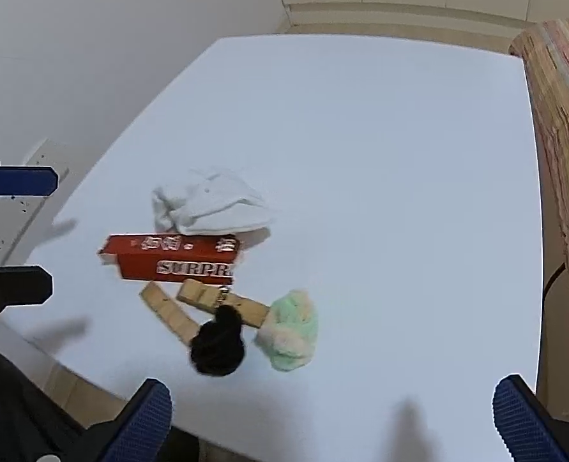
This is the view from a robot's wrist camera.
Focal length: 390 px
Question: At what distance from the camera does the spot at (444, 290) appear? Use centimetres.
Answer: It's 18.2 cm away.

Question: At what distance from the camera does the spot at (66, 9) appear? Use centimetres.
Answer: It's 59.7 cm away.

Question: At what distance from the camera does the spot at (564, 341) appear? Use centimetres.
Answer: It's 37.1 cm away.

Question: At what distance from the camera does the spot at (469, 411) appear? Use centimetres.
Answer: It's 14.2 cm away.

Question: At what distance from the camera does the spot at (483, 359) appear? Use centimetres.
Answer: It's 15.5 cm away.

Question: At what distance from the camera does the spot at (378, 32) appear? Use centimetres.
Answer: It's 144.4 cm away.

